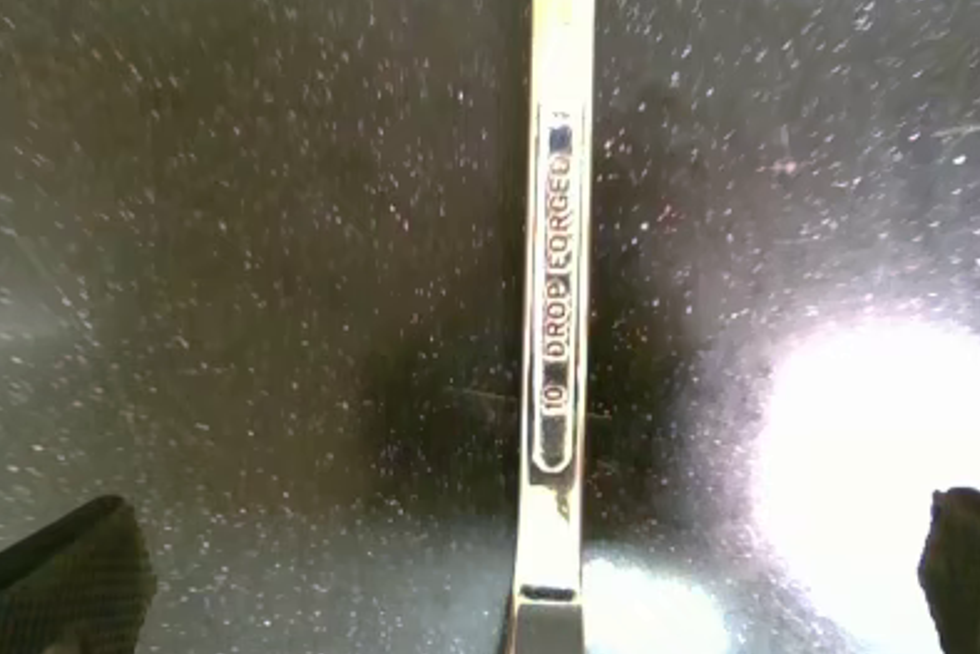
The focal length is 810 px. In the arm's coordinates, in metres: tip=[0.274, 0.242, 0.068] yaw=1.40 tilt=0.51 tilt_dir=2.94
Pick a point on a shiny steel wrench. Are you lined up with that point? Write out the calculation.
Shiny steel wrench: pixel (550, 583)
Where the gripper would land: (530, 454)
Offset right in the picture ≈ 0.003 m
Offset up in the picture ≈ -0.024 m
Picture right, in the arm's axes = (cos(yaw), sin(yaw)) = (cos(1.40), sin(1.40)) = (0.170, 0.985)
Picture up, in the arm's axes = (-sin(yaw), cos(yaw)) = (-0.985, 0.170)
Move = offset right × picture right + offset up × picture up = 0.003 × (0.170, 0.985) + (-0.024) × (-0.985, 0.170) = (0.024, -0.001) m
Goal = tip + move = (0.274, 0.242) + (0.024, -0.001) = (0.298, 0.241) m
Distance to move = √(0.024² + (-0.001)²) = 0.024 m
Lined up (within 0.02 m)? 0.024 ≥ 0.02, so no
